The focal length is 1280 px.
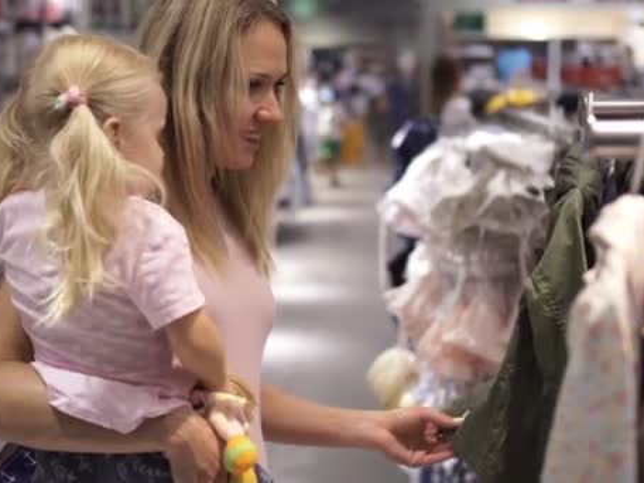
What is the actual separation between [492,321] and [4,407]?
2.07 meters

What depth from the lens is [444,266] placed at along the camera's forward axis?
362 cm

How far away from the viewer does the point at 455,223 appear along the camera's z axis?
11.4 feet

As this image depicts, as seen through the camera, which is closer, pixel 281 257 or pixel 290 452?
pixel 290 452

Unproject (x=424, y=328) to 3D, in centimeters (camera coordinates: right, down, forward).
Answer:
(30, 25, 375)

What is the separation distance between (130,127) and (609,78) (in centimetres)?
881

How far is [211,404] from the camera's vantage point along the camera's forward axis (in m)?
1.63

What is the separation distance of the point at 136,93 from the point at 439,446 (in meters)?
0.71

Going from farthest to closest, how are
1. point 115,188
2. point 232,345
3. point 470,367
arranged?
point 470,367 > point 232,345 > point 115,188

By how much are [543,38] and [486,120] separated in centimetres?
418

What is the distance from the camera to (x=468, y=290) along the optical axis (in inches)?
140

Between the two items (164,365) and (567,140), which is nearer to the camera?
(164,365)

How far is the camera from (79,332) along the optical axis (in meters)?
1.59

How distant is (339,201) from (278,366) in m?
8.84

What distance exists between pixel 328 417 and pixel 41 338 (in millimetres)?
536

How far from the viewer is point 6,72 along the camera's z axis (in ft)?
29.5

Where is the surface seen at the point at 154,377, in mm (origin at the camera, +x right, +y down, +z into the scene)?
(-214, 174, 1635)

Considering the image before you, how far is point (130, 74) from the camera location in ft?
5.36

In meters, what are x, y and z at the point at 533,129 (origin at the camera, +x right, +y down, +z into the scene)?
(0.84, -0.45, 5.10)

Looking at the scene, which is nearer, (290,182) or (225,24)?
(225,24)

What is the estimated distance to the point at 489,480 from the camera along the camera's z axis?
1677 millimetres

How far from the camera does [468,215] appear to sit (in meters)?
3.46

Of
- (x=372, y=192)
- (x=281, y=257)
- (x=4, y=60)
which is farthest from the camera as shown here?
(x=372, y=192)
